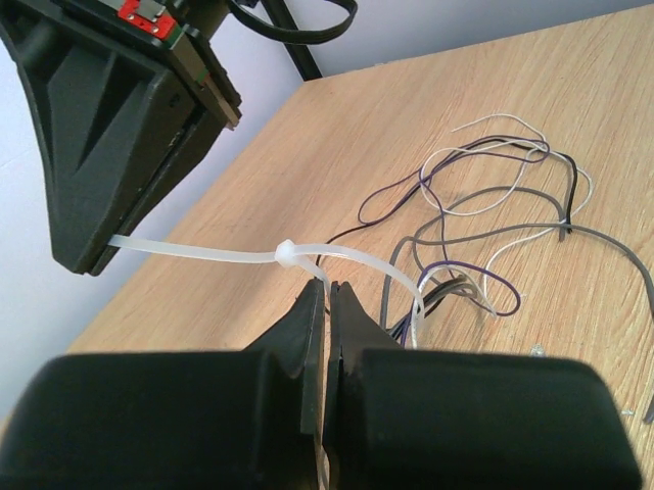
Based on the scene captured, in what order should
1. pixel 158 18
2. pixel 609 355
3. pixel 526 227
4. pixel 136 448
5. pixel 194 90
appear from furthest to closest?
pixel 526 227
pixel 609 355
pixel 194 90
pixel 158 18
pixel 136 448

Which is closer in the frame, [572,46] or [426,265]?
[426,265]

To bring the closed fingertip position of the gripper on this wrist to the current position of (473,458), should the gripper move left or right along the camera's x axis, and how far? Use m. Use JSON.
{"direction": "right", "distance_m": 0.017}

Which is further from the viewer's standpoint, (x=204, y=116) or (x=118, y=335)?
(x=118, y=335)

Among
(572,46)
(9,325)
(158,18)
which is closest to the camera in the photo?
(158,18)

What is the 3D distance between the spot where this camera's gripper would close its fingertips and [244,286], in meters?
0.301

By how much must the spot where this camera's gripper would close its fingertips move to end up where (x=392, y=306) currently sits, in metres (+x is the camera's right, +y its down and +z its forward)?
(0.060, 0.031, 0.177)

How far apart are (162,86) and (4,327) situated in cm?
54.8

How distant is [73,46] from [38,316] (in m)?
0.518

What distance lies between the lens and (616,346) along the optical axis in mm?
232

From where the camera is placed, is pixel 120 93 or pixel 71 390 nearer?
pixel 71 390

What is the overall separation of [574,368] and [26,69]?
0.187 meters

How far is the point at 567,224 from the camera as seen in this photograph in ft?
0.984

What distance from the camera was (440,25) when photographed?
2.038 ft

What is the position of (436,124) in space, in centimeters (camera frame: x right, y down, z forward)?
(13.0, -14.5, 47.3)

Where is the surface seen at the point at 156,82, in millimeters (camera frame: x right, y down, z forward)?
(-56, -54, 131)

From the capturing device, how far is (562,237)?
0.295 meters

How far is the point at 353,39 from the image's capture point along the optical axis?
72.4 centimetres

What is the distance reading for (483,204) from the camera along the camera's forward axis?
35.4 centimetres

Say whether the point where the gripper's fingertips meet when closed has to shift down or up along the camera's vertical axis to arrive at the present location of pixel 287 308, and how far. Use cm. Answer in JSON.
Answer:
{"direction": "down", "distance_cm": 4.2}

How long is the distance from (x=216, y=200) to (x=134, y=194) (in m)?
0.472

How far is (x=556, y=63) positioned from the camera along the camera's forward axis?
44.1cm

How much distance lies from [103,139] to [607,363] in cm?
27.9

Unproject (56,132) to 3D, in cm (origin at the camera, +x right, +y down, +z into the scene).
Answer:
(-10.1, -4.3, 14.8)

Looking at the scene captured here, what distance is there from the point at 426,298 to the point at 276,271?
0.577 ft

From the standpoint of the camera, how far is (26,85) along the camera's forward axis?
0.476ft

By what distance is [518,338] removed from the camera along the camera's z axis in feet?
0.860
